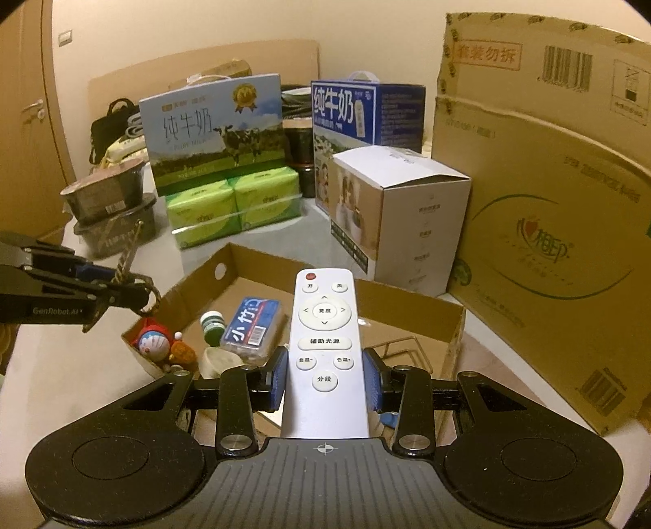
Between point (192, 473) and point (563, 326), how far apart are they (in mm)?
357

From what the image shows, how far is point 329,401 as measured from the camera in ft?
0.399

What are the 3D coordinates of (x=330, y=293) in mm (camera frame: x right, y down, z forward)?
(3, 7, 172)

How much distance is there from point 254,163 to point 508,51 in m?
0.494

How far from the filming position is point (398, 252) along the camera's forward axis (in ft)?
1.122

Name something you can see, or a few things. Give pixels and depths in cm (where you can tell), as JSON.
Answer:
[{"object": "clip", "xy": [129, 248]}, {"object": "green bottle", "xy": [212, 322], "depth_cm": 35.4}, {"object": "Doraemon toy", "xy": [153, 344], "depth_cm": 29.2}, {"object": "blue toothpick case", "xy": [252, 326], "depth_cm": 34.5}, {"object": "white remote control", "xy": [325, 321], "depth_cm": 15.7}]

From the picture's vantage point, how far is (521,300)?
30.8cm

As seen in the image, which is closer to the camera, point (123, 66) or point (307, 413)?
point (307, 413)

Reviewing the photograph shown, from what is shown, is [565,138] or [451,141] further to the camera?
[451,141]

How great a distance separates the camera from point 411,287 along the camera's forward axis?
387mm

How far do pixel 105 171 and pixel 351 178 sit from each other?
53.4 centimetres

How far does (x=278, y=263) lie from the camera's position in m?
0.407

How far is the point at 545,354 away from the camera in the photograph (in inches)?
11.33

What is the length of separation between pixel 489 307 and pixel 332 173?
10.67 inches

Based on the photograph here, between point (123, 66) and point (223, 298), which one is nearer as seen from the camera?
point (223, 298)

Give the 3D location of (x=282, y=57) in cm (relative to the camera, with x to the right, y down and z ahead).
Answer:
(-23.6, -126.9, 138.0)

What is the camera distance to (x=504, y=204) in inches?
11.56

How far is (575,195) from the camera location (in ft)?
0.675
